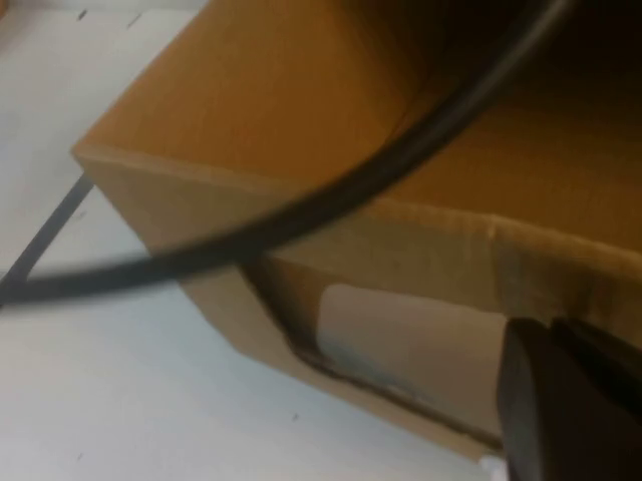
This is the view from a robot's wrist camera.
**What distance is the spot at (114, 325) from the camera at (meters)?**
0.49 m

**What's the camera's distance to the spot at (192, 355) (meters)?**
0.44 m

**How much distance lies between the spot at (254, 403) and the spot at (114, 325), point to point (meters)?**
0.15 m

**Estimate the distance that separates the spot at (509, 385) and the spot at (192, 355). Measure in meters.**
0.36 m

**Tell me the distance between the camera and the spot at (268, 412). Measure in meters.**
0.39 m

